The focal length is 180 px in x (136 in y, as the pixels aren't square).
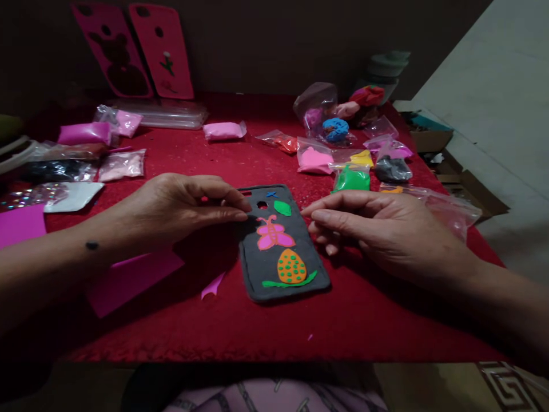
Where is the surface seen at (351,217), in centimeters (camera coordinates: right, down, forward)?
(5.8, 1.2, 13.9)

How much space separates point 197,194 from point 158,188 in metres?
0.026

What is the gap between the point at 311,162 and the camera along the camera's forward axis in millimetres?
253

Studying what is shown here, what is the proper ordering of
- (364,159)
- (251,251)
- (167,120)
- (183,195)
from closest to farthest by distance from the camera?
(183,195), (251,251), (364,159), (167,120)

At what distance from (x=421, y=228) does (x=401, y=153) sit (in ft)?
0.757

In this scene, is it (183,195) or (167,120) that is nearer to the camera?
(183,195)

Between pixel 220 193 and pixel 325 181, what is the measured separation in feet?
0.526

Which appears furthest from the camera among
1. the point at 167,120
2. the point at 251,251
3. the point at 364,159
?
the point at 167,120

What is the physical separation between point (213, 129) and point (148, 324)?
1.089ft

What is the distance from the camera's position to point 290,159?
28.0 centimetres

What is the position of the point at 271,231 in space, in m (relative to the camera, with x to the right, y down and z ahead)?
(-0.003, 0.036, 0.190)

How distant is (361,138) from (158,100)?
0.445m

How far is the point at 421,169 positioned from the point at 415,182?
0.130 feet

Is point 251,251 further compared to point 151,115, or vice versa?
point 151,115

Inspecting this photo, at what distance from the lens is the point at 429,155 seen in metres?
1.378

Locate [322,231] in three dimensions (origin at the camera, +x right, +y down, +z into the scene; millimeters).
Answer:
(44, 31, 169)

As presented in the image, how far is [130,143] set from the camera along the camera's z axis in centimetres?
28.8

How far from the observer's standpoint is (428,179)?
27.5 centimetres

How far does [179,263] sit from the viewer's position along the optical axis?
0.566 ft

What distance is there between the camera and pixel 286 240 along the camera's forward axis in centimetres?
18.5

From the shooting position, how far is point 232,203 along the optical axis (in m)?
0.169

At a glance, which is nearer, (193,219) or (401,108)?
(193,219)

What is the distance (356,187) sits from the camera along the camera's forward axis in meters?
0.222
